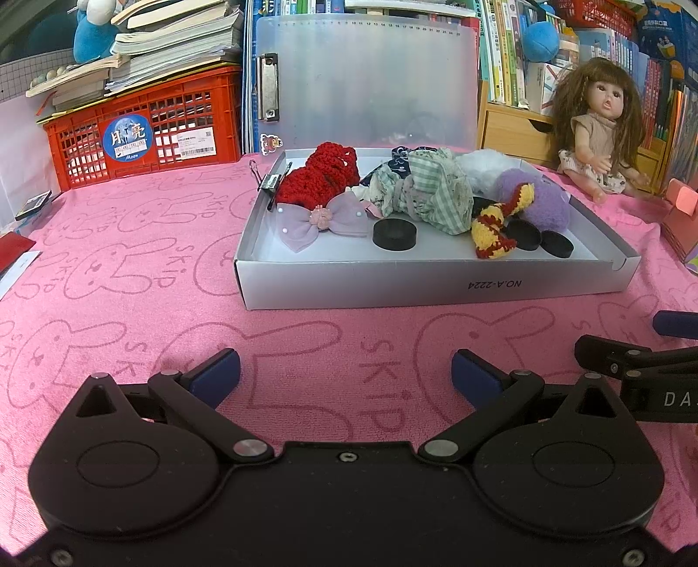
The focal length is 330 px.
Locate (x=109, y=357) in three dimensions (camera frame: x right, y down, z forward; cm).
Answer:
(-14.0, 4.8, 14.9)

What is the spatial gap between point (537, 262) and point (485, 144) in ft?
1.202

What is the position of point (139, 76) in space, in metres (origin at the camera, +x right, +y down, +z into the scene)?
(-0.292, -0.278, 0.322)

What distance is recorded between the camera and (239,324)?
0.577 ft

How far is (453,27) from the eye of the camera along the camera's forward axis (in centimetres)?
35.1

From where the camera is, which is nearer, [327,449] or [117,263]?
[327,449]

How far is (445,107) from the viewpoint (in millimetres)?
414

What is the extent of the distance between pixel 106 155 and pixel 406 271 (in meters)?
0.523

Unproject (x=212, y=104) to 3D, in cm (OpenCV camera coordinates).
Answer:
(-18.8, -23.7, 38.0)

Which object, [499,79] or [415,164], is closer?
[415,164]

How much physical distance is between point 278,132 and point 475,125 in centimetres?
28.7

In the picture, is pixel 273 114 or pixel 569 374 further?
pixel 273 114

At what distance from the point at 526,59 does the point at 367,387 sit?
1.962 feet

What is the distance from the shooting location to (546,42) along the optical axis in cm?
35.0

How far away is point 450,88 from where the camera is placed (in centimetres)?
40.0

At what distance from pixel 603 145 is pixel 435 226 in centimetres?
38.4

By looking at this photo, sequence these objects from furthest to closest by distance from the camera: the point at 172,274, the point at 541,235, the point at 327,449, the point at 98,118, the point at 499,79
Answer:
the point at 499,79
the point at 98,118
the point at 541,235
the point at 172,274
the point at 327,449

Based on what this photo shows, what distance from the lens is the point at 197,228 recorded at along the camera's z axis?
26.6 cm

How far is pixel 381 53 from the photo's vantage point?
376mm

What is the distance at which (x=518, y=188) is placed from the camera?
0.258 meters

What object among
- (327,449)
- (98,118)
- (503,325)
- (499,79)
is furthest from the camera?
(499,79)

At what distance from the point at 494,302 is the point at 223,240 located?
0.206 m

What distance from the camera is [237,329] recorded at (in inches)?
6.80
